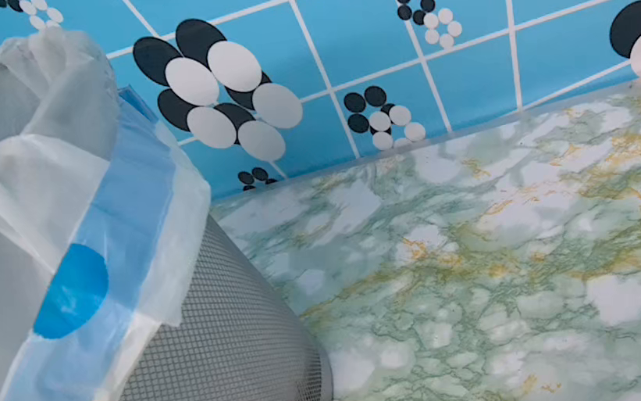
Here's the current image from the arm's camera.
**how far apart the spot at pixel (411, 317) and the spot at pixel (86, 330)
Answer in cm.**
~27.9 cm

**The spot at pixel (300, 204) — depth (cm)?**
Around 61.2 cm.

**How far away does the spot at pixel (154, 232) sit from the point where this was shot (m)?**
Approximately 0.234 m.

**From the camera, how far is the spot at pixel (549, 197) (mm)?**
Maybe 436 mm.

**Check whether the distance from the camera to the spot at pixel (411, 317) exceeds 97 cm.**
No.

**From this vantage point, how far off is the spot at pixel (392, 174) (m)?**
It's roughly 0.569 m from the lens.

